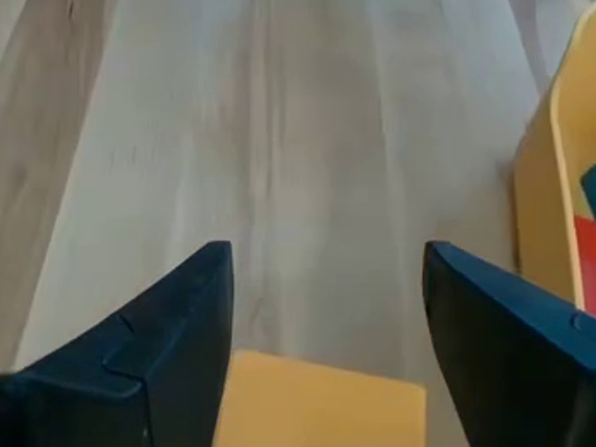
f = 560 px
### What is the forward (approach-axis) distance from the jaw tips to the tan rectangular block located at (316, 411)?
Approx. 31 mm

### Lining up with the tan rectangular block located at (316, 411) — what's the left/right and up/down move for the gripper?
1 mm to the left / 67 mm down

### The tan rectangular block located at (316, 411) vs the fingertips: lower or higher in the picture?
Lower

